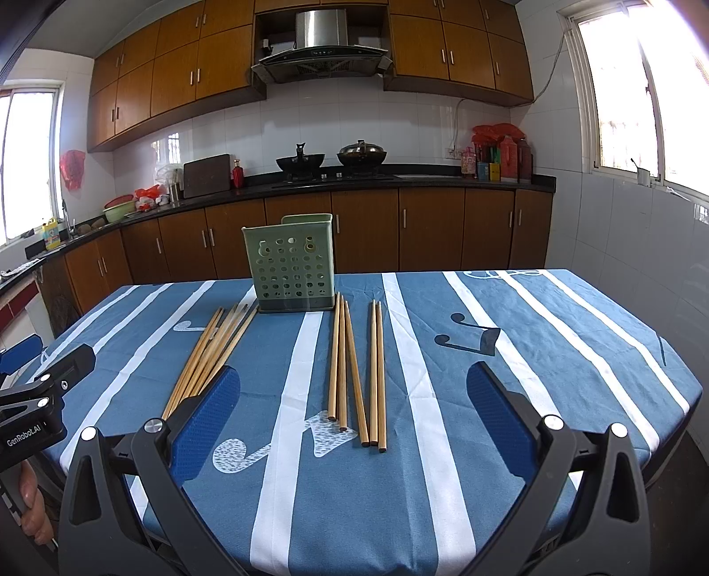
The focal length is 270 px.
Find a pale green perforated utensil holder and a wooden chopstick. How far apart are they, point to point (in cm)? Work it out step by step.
Pale green perforated utensil holder: pixel (291, 253), depth ≈ 39.9 cm
Wooden chopstick: pixel (348, 321), depth ≈ 40.3 cm
Difference across the image ≈ 13.1 cm
Depth difference = 40.3 - 39.9 = 0.4 cm
Straight-line distance = sqrt(difference across the image^2 + depth difference^2) = sqrt(13.1^2 + 0.4^2) = 13.1 cm
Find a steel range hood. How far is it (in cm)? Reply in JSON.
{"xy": [311, 63], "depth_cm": 131.4}
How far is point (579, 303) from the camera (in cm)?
41.3
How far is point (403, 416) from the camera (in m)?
0.243
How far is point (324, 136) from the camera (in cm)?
182.8
